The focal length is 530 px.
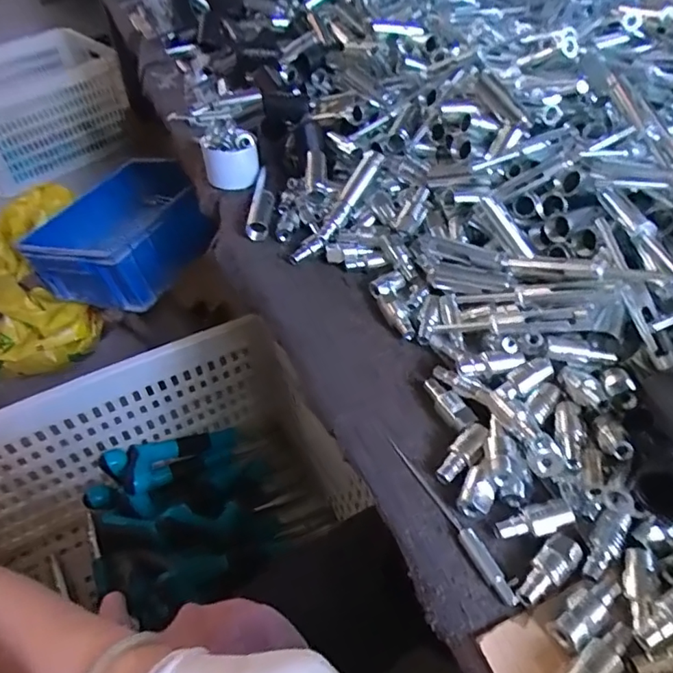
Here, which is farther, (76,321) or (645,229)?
(76,321)

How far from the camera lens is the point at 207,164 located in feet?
2.15

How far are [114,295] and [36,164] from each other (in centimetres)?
148.5

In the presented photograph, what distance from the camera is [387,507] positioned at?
0.39m

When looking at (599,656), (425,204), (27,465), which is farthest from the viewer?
(27,465)

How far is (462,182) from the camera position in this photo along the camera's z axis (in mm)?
529

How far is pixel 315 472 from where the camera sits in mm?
1002

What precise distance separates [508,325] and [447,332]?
0.06 meters

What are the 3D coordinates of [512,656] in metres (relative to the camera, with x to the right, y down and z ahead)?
(0.104, 0.189, 0.315)

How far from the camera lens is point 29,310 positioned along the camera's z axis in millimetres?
1079

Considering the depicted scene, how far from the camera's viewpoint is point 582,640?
0.31m

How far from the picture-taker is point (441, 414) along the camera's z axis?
0.42m

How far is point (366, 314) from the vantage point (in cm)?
51.8

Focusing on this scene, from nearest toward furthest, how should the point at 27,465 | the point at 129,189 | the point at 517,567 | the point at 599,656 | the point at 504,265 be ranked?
the point at 599,656, the point at 517,567, the point at 504,265, the point at 27,465, the point at 129,189

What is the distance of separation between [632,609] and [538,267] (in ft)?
0.83

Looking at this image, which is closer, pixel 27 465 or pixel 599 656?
pixel 599 656

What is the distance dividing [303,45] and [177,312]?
76.3 centimetres

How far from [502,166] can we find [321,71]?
38.4 cm

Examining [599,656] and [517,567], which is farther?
[517,567]

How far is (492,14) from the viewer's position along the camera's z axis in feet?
2.36

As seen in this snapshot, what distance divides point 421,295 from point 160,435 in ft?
2.14

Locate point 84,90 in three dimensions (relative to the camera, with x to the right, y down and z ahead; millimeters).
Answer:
(-928, -908, 1963)

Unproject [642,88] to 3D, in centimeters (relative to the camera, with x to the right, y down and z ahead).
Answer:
(29.7, -24.0, 51.6)
